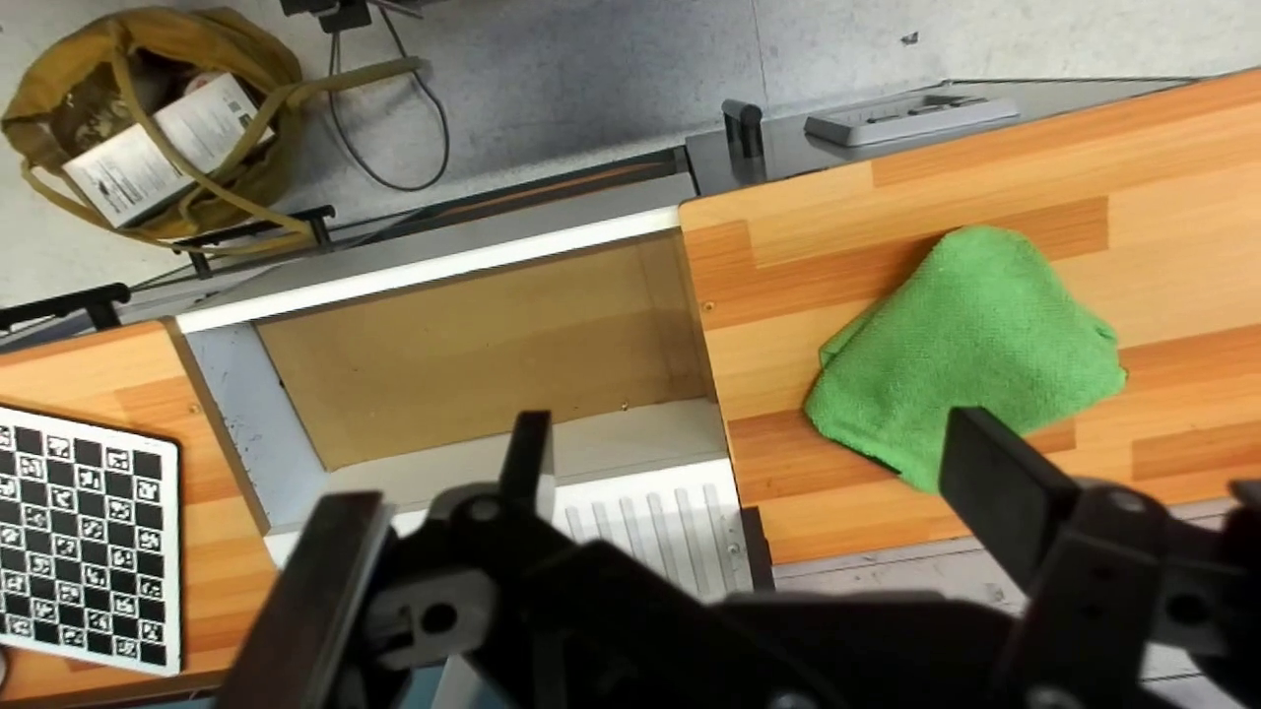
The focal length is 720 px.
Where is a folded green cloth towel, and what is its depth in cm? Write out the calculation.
Pixel: (970, 346)
Edge pixels: (870, 457), (1062, 287)
Span in the image = sqrt((1062 - 870)^2 + (457 - 287)^2) = 256 px
Real span: about 13.6 cm
Distance = focal length * real span / span in the image = 720 * 13.6 / 256 = 38.2 cm
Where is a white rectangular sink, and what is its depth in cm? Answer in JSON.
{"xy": [493, 346], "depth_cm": 53.7}
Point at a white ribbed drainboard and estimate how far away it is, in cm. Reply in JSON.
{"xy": [680, 533], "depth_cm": 47.5}
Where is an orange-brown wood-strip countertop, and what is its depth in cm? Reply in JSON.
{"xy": [1182, 257], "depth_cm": 38.9}
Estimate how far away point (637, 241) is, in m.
0.498
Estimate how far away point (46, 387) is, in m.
0.476
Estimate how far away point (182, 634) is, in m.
0.545
